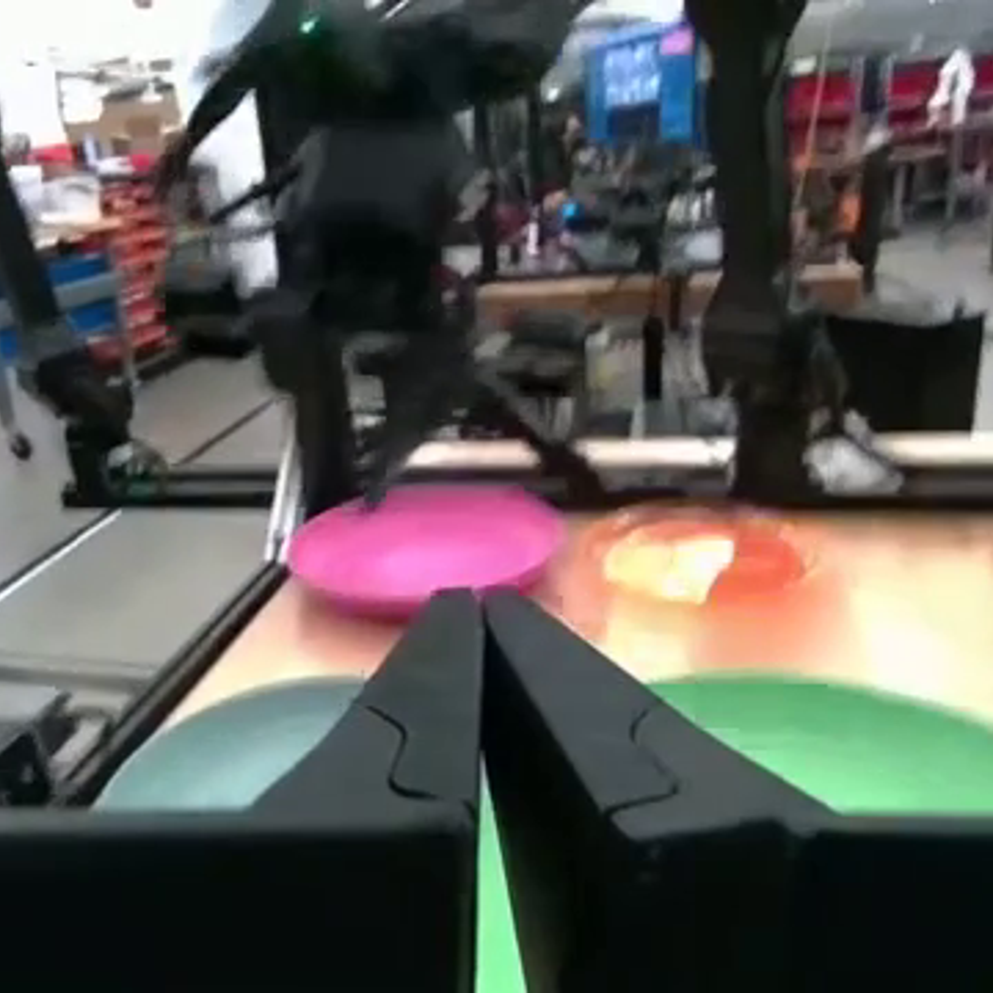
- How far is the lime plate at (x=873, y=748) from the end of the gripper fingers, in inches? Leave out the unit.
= 12.8
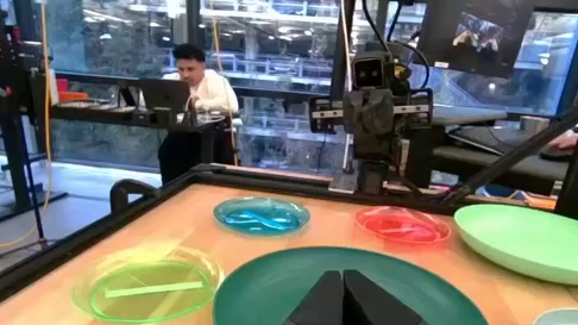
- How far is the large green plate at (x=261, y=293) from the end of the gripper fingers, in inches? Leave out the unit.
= 12.3
